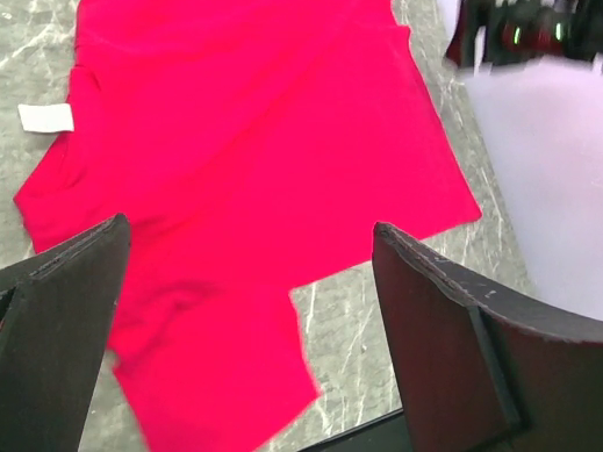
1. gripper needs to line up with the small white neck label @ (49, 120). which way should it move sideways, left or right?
Left.
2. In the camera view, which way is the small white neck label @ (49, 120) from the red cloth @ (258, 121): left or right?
Left.
